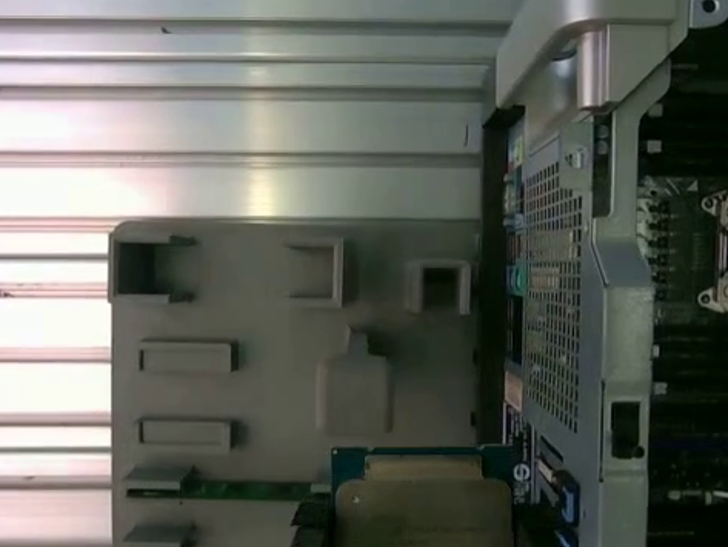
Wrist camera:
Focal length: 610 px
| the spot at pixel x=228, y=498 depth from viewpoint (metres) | 0.349 |
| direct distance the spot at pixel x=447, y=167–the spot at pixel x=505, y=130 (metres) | 0.041 |
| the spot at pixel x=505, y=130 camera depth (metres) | 0.352 |
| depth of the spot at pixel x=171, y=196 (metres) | 0.374 |
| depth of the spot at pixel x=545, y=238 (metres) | 0.280 |
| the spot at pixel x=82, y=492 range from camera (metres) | 0.378 |
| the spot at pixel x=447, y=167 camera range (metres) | 0.371 |
